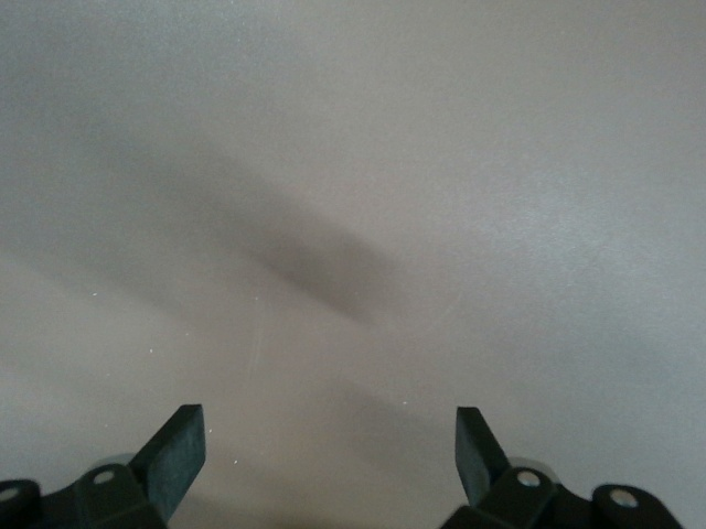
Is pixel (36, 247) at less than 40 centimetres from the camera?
yes
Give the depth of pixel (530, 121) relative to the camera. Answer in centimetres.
Pixel (530, 121) sits about 19.9 centimetres away.
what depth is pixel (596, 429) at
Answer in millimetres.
245 millimetres or so.
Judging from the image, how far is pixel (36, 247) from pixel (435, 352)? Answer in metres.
I get 0.217 metres.
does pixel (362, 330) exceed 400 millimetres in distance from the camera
no
